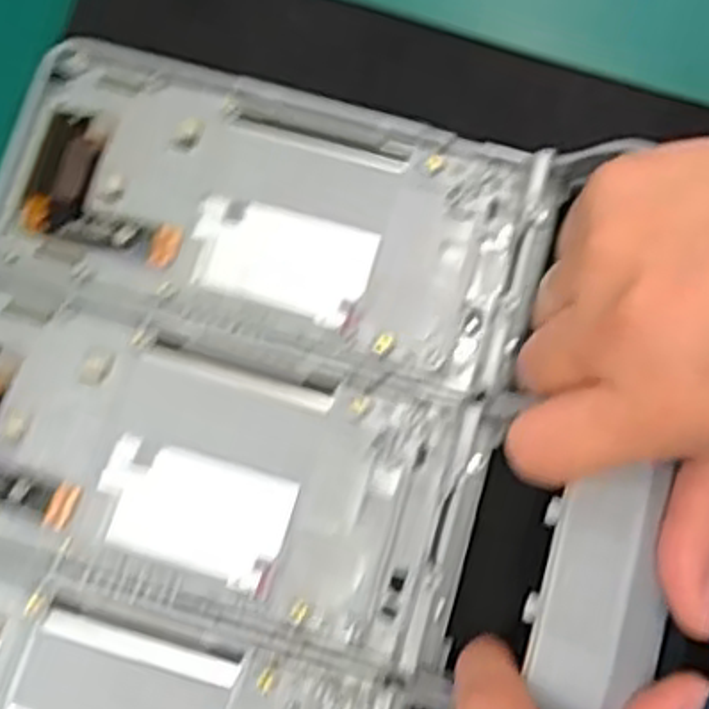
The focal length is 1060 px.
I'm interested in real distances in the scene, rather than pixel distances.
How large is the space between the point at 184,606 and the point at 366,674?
0.056m

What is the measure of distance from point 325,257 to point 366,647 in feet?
0.392

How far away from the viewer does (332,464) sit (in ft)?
1.061

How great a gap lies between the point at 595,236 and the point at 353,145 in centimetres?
10.7

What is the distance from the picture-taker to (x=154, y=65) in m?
0.347

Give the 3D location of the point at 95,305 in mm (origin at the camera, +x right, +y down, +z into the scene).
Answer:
(-80, -15, 330)

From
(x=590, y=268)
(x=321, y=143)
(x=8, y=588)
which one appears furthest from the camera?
(x=321, y=143)

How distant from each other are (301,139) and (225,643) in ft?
0.523

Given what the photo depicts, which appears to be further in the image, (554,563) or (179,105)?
(179,105)

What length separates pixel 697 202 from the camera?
259 mm

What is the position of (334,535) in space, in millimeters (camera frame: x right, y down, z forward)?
(-6, 54, 320)

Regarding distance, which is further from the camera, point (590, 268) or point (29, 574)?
point (29, 574)

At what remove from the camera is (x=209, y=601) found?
0.313 meters

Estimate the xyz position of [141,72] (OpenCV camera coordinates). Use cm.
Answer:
(-7.0, -9.3, 34.6)

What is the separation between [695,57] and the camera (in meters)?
0.509

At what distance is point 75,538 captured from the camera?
317 millimetres

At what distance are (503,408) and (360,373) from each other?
0.045 meters

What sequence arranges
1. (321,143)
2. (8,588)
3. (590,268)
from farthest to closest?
(321,143)
(8,588)
(590,268)

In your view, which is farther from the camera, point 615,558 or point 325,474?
point 325,474

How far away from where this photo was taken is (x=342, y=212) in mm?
341

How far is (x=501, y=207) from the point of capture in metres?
0.340

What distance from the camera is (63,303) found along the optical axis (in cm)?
33.1
